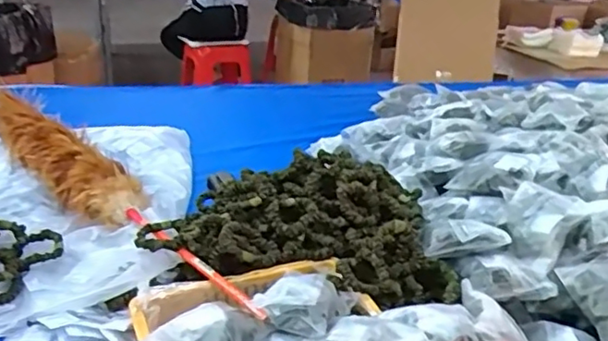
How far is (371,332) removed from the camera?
1.950 ft

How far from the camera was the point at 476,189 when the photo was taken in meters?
0.945

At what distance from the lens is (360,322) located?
615mm

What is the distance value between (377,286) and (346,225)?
0.337 ft

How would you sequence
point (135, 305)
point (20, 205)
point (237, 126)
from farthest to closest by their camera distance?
point (237, 126), point (20, 205), point (135, 305)

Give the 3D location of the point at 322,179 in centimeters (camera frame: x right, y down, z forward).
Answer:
(2.5, 1.3, 84.5)

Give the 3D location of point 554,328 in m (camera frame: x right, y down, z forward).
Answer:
(0.295, 0.186, 0.738)

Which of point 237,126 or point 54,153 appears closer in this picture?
point 54,153

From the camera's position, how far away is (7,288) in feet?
2.457

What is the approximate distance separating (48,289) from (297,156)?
0.383 metres

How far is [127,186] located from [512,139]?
64.7cm

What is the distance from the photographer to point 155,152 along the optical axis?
112.4 cm

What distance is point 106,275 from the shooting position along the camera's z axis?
77.1cm

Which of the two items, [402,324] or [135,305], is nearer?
[402,324]

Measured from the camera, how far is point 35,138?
1003 millimetres

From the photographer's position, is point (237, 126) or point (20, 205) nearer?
point (20, 205)

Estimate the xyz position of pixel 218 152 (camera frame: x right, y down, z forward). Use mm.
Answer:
(-176, -36, 1266)

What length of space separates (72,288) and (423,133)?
2.399 ft

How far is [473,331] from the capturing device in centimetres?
63.3

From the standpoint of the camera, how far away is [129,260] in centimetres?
78.6

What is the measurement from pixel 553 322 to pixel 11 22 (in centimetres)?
251.0

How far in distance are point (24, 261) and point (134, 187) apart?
0.175 metres

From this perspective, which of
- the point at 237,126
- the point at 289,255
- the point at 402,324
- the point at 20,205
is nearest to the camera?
the point at 402,324
